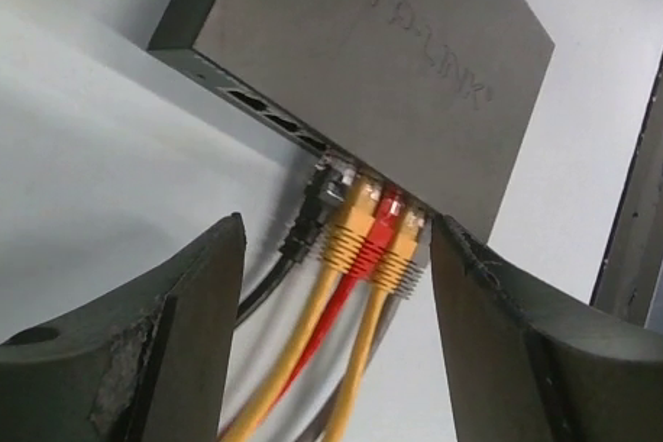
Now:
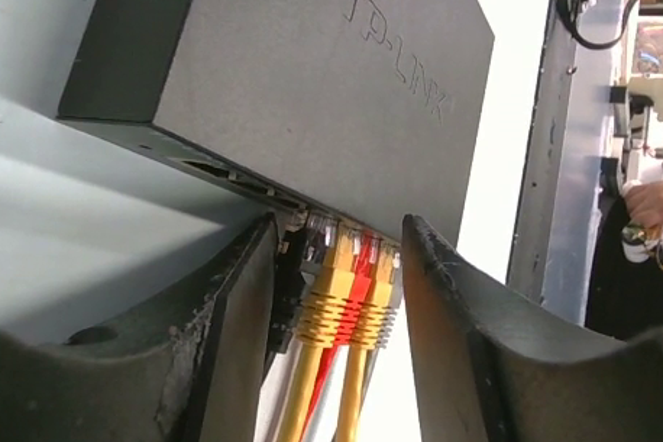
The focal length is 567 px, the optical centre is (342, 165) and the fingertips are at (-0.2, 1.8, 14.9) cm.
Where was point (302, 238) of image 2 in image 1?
[324, 174]
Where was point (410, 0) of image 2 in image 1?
out of view
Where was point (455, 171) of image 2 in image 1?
[493, 156]
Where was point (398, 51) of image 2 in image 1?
[427, 38]
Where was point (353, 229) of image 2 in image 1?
[374, 179]
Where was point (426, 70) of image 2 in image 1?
[459, 59]
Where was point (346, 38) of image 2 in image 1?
[369, 18]
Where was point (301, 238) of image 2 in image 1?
[323, 174]
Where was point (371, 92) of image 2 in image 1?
[394, 66]
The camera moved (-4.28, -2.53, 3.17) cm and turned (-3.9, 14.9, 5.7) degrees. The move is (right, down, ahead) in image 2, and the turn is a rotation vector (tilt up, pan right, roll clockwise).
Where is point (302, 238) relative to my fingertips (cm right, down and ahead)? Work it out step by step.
Match in image 1: (324, 174)
Lens distortion: small
Corrected for the turn = (324, 174) rotated by (3.9, -14.9, -5.7) degrees = (171, 144)
Shift in x = 171 − 302 = -131 px
Pixels from centre = 171 − 342 = -171 px
Depth = (focal length × move right − pixels from centre × move ahead) / shift = (567 × (-4.28) − (-171) × 3.17) / (-131) = (-2426.76 − (-542.07)) / (-131) = -1884.69 / (-131) = 14.4 cm
Right of the camera = (x − centre x) × depth / focal length = (302 − 342) × 14.4 / 567 = -1.0 cm
Down from the camera = (y − centre y) × depth / focal length = (238 − 165) × 14.4 / 567 = 1.9 cm
Offset = (right, down, depth) − fingertips = (-1.0, 1.9, 14.4) − (-0.2, 1.8, 14.9) = (-0.8, 0.1, -0.5) cm
Is that point where the fingertips would close? yes
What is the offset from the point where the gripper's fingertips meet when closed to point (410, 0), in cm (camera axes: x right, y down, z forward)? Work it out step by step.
Match in image 1: out of view, so can't triangulate
Depth by eye ≈ 16.5 cm
Right of the camera = (x − centre x) × depth / focal length = (410 − 342) × 16.5 / 567 = 2.0 cm
Down from the camera = (y − centre y) × depth / focal length = (0 − 165) × 16.5 / 567 = -4.8 cm
Offset = (right, down, depth) − fingertips = (2.0, -4.8, 16.5) − (-0.2, 1.8, 14.9) = (2.2, -6.6, 1.6) cm
Is that point where the fingertips would close? no
